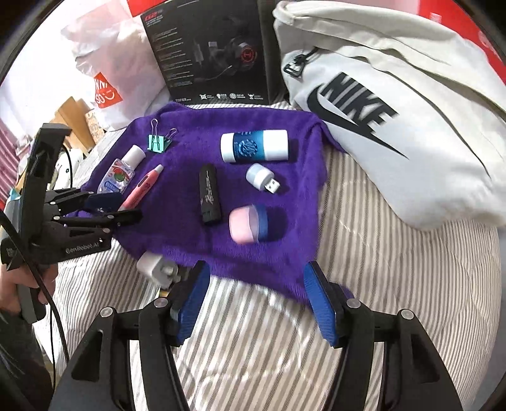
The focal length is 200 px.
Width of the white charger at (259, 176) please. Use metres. 0.023 metres
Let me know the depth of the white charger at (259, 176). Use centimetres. 19.2 centimetres
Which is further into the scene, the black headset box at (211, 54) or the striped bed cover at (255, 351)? the black headset box
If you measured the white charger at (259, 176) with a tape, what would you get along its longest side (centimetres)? 3.6 centimetres
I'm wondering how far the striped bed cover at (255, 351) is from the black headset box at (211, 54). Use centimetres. 39.3 centimetres
